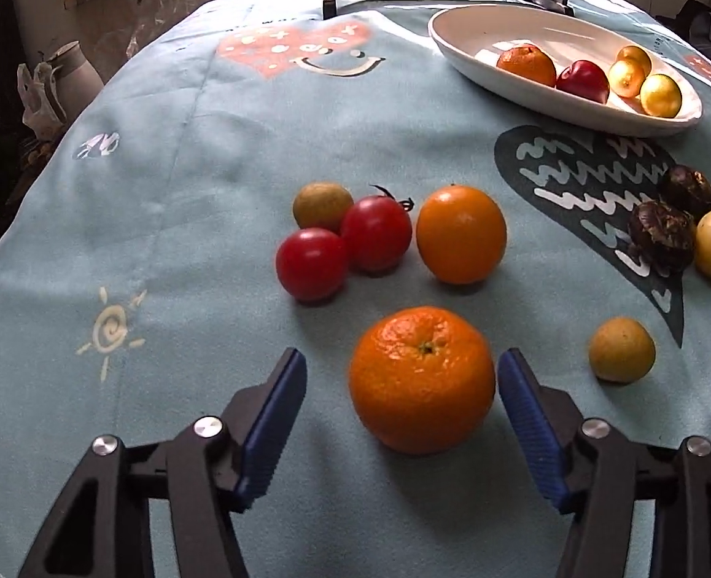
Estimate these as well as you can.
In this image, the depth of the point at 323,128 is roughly 221 mm.
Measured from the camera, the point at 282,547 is 101 mm away.
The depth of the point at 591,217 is 169 mm.
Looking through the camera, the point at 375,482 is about 113 mm away.
